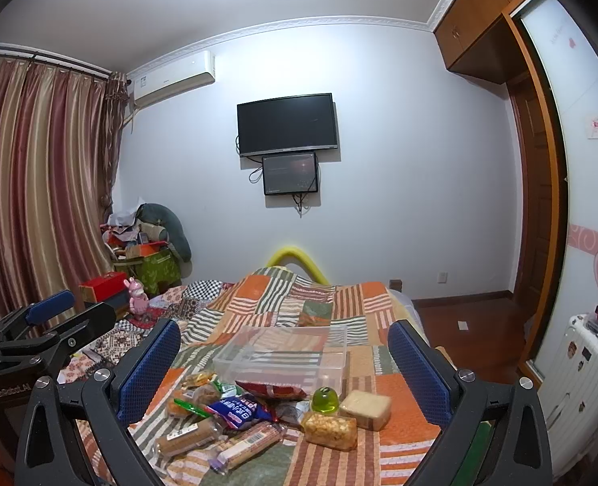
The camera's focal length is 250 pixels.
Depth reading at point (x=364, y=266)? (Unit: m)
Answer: I'd estimate 1.85 m.
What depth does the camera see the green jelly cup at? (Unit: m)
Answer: It's about 0.36 m away.
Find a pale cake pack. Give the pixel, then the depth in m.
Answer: (x=366, y=403), 0.32 m
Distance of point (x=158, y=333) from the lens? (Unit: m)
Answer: Its depth is about 0.09 m.
